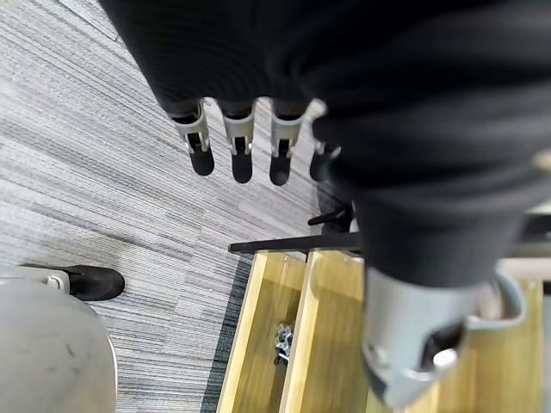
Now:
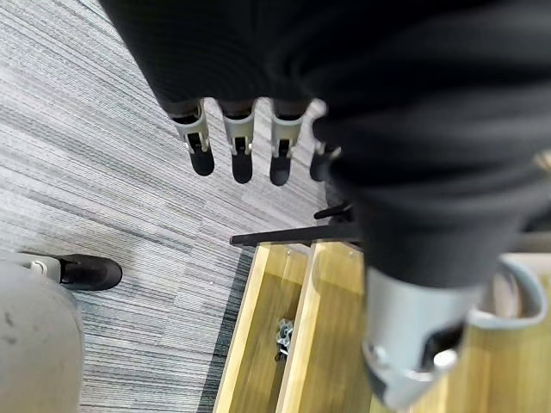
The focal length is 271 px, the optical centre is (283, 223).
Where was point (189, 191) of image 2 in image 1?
[189, 201]
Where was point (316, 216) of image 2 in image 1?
[310, 222]
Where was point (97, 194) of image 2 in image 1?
[99, 206]
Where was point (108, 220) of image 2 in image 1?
[110, 231]
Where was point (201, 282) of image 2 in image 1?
[201, 290]
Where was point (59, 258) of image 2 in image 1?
[64, 270]
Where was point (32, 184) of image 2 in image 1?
[35, 197]
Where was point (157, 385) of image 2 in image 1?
[160, 392]
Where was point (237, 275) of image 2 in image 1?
[235, 282]
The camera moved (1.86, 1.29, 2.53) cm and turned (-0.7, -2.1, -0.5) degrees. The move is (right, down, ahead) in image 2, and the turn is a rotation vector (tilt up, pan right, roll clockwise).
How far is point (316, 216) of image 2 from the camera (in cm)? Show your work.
Same point in image 1: (310, 222)
Lens distortion: small
Without the rotation = (310, 222) rotated by (0.7, 2.1, 0.5) degrees = (320, 219)
Parallax in x = 320 - 316 = 4 px, too small to triangulate
Depth: about 91.4 cm
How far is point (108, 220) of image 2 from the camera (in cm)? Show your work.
Same point in image 1: (110, 231)
Lens distortion: small
Without the rotation = (110, 231) rotated by (0.7, 2.1, 0.5) degrees = (124, 226)
Parallax in x = 124 - 108 = 16 px
Pixels from centre = 124 - 283 = -159 px
Depth = (focal length * move right - pixels from centre * move ahead) / parallax = (271 * 1.86 - (-159) * 2.53) / 16 = (504.06 - (-402.27)) / 16 = 906.33 / 16 = 56.6 cm
